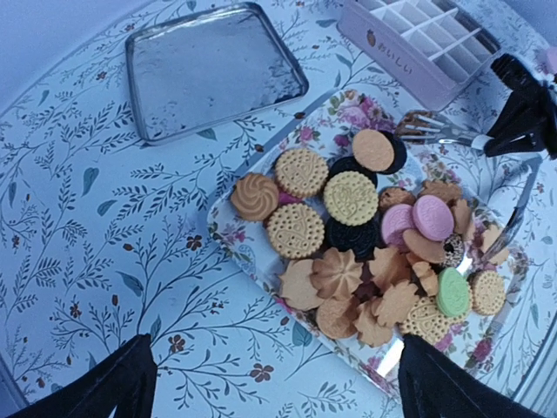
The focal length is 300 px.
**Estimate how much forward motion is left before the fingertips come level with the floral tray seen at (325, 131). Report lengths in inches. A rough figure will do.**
about 9 inches

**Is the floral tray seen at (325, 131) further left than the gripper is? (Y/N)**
N

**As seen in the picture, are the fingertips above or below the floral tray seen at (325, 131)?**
below

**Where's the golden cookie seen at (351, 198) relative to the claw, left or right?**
right

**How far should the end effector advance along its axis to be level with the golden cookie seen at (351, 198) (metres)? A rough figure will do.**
about 0.16 metres

